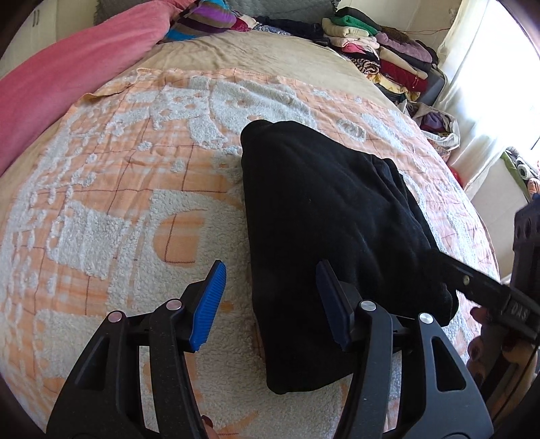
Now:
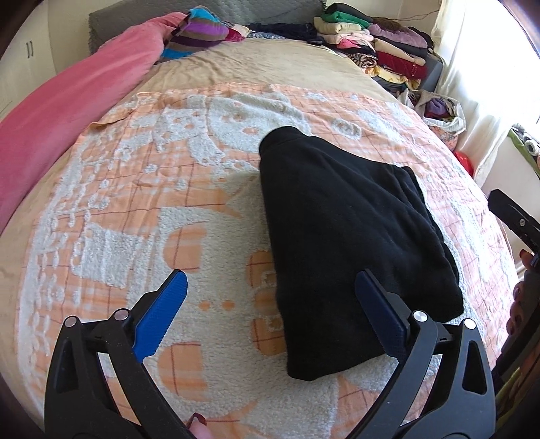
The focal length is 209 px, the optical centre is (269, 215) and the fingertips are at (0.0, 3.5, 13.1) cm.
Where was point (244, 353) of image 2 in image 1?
[244, 360]
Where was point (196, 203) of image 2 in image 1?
[194, 188]
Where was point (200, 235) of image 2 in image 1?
[197, 225]
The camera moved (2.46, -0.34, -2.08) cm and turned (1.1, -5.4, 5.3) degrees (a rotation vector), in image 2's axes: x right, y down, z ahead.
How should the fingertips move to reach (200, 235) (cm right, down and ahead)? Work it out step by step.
Match in image 1: (197, 225)
Lens distortion: small
Corrected for the turn = (197, 225) rotated by (-1.1, 5.4, -5.3) degrees = (220, 234)
Shift in x = 220 - 200 = 20 px
Pixels from centre = 220 - 269 = -49 px
Depth = (focal length × move right - pixels from centre × move ahead) / shift = (209 × 2.46 - (-49) × (-2.08)) / 20 = (514.14 - 101.92) / 20 = 412.22 / 20 = 20.6 cm
Right of the camera ≈ -7.1 cm
Down from the camera ≈ 2.0 cm
Offset = (right, down, depth) - fingertips = (-7.1, 2.0, 20.6) - (0.0, 3.5, 13.1) = (-7.1, -1.5, 7.5) cm
Between the fingers? no
